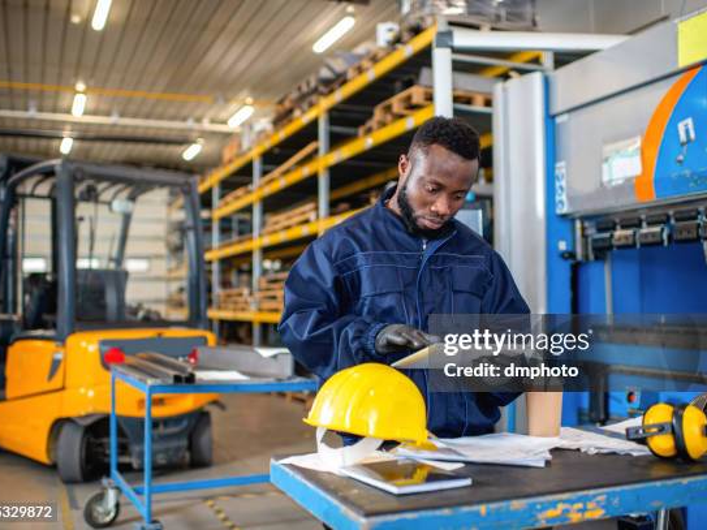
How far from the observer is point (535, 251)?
390 centimetres

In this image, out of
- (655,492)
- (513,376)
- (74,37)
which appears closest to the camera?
(655,492)

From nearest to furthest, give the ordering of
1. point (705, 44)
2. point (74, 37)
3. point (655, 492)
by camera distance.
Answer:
point (655, 492)
point (705, 44)
point (74, 37)

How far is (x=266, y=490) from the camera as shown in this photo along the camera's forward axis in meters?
5.29

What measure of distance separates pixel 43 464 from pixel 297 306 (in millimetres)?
4987

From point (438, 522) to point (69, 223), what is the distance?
15.7 feet

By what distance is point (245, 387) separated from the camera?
4.19 metres

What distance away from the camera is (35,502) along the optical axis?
4935 mm

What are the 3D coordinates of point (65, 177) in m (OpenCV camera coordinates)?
(-2.15, -0.65, 5.54)

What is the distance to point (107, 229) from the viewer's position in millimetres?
19576

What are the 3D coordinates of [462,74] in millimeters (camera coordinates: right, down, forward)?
(777, -1350, 5254)

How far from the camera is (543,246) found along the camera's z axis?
3871 mm

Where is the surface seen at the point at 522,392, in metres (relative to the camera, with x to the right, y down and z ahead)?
(0.46, 0.34, 1.99)

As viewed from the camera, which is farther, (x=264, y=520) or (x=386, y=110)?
(x=386, y=110)

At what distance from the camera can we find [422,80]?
5779 mm

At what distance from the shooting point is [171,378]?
13.5ft

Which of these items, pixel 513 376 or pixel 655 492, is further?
pixel 513 376

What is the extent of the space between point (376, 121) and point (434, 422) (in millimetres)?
4713

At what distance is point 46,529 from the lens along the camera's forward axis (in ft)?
14.2

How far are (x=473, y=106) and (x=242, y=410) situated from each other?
520 cm

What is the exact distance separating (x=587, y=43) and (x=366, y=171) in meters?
4.60

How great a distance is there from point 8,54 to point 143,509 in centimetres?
1045

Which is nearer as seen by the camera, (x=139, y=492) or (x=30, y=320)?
(x=139, y=492)
